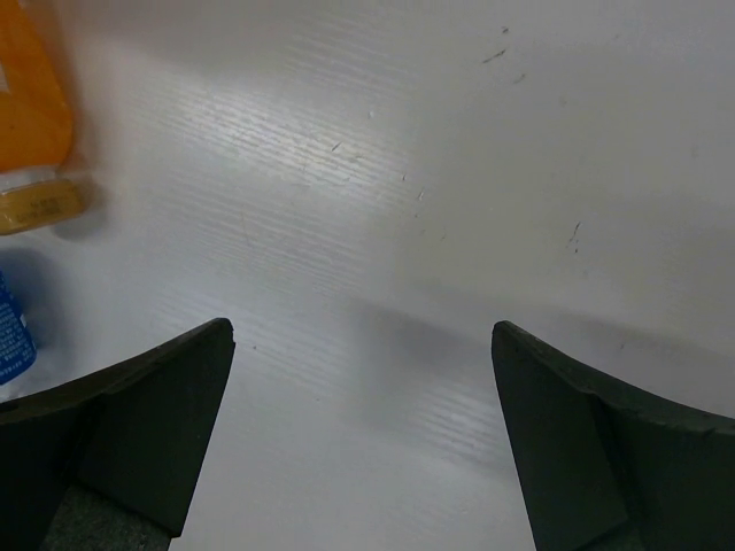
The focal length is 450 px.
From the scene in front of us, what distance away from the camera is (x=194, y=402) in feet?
0.392

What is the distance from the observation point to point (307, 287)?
0.226 metres

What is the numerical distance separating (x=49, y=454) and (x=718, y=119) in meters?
0.234

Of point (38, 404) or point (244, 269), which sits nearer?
point (38, 404)

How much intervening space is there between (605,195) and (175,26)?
0.218 m

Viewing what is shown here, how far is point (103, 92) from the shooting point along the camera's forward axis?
234 millimetres

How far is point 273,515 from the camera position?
0.250 metres

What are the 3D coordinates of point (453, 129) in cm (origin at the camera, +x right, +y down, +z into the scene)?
(3.4, -6.4, 20.0)

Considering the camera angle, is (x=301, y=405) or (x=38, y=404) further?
(x=301, y=405)

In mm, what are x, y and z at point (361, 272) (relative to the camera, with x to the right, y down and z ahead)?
(-8, 0, 219)

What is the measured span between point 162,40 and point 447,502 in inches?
10.73

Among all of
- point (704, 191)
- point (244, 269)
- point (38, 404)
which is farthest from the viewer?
point (244, 269)

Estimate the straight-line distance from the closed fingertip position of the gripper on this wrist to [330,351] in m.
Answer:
0.084

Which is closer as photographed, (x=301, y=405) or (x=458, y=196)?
(x=458, y=196)

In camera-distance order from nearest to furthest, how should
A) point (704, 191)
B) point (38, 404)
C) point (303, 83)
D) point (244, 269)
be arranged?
point (38, 404) → point (704, 191) → point (303, 83) → point (244, 269)

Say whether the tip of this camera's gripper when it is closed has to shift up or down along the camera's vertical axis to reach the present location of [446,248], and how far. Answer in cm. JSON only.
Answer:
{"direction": "up", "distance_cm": 3.0}

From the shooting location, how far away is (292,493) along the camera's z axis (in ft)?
0.804

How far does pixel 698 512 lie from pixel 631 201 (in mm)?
160

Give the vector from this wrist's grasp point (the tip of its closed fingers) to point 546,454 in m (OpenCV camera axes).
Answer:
(0.044, 0.022, -0.047)

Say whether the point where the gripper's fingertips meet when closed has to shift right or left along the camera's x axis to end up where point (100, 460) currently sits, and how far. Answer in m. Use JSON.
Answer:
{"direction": "left", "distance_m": 0.044}

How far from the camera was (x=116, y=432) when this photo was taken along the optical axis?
3.33 inches

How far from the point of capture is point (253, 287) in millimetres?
232

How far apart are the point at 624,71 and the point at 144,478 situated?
216mm

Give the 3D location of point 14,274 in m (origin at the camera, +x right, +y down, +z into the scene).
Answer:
(-0.215, 0.002, 0.263)

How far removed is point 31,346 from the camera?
250mm

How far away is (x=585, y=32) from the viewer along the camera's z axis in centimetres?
18.4

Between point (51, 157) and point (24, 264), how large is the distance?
7.9 cm
